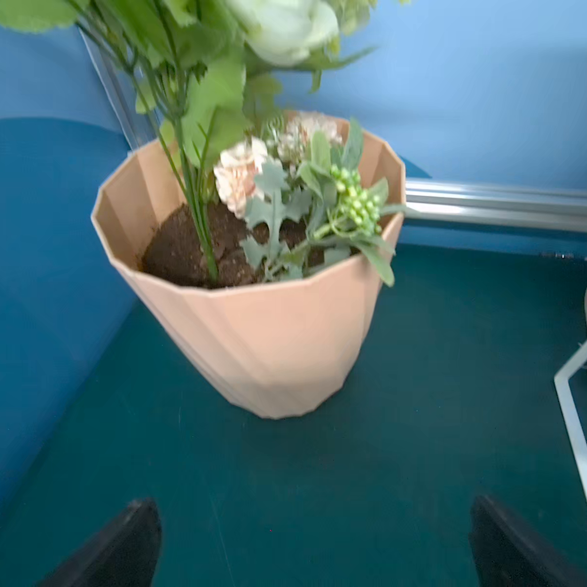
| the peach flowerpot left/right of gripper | left |
